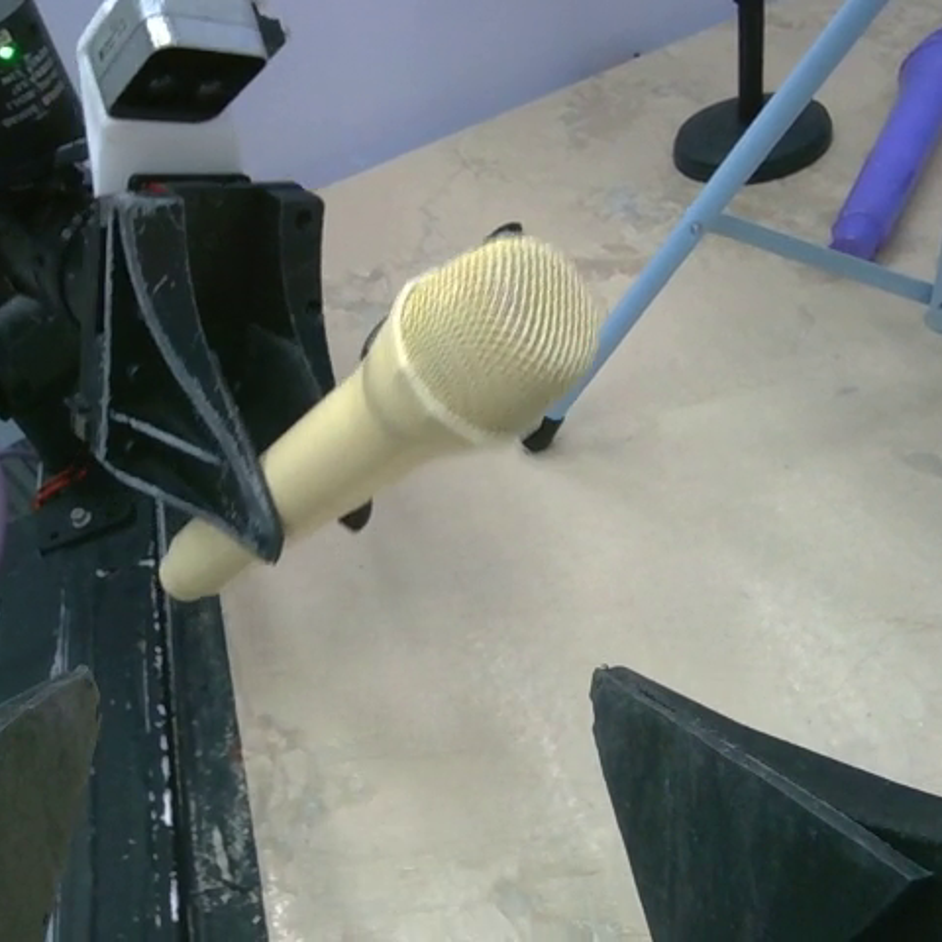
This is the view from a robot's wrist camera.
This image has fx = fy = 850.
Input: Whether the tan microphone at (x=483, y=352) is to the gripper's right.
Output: Yes.
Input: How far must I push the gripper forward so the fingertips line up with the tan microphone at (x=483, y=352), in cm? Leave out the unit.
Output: 8.4
